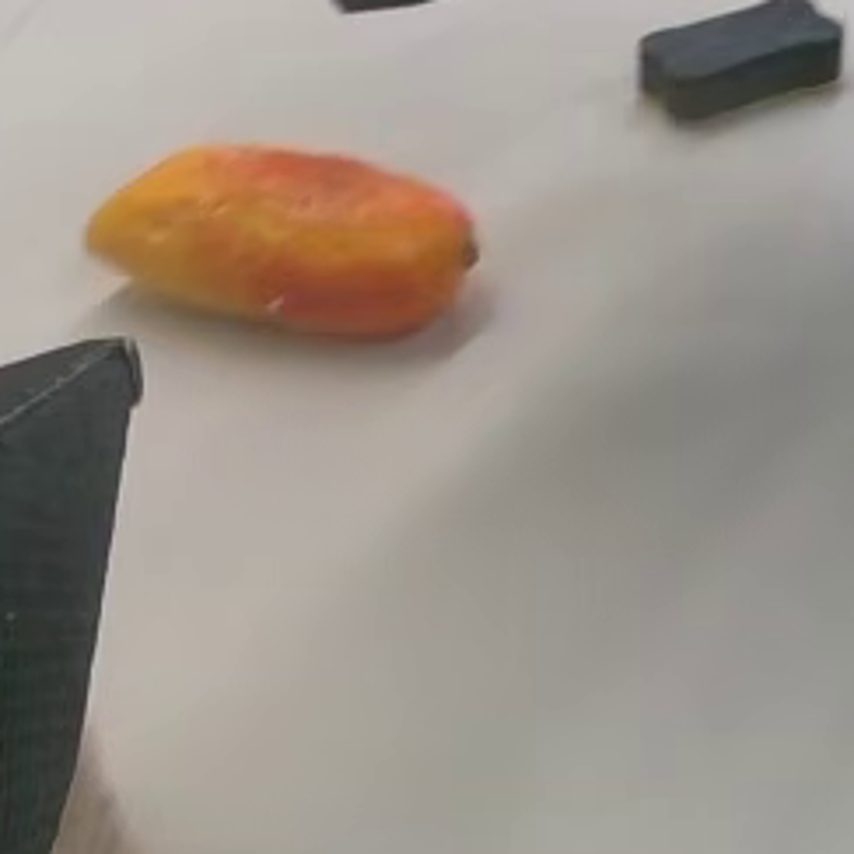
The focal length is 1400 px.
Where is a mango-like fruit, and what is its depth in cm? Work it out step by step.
Pixel: (323, 243)
Edge pixels: (99, 207), (468, 269)
Apparent span = sqrt((468 - 99)**2 + (269 - 207)**2) = 374 px
Physical span ~ 10.5 cm
Depth = focal length * physical span / apparent span = 1400 * 10.5 / 374 = 39.3 cm
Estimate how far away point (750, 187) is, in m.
0.449
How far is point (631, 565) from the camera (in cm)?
32.7
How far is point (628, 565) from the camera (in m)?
0.327
